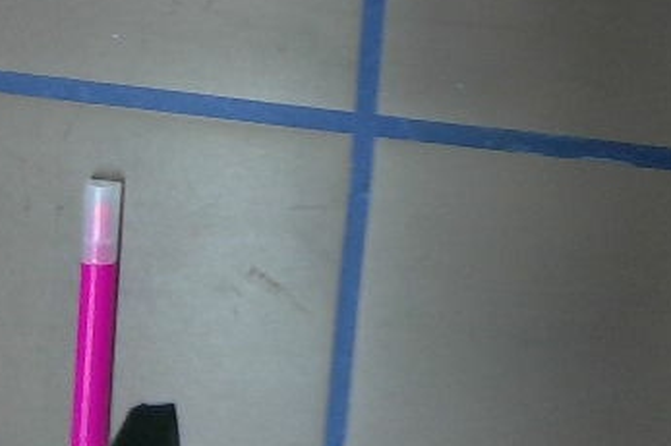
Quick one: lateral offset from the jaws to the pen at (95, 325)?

left 141 mm

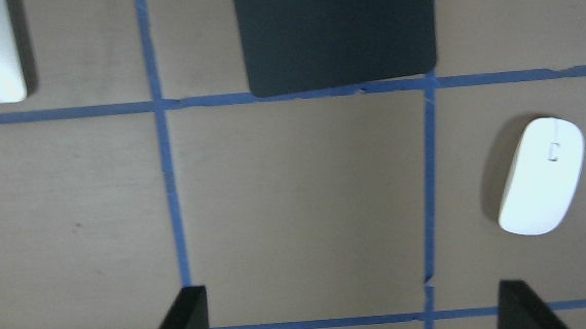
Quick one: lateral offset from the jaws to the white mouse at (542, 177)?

right 186 mm

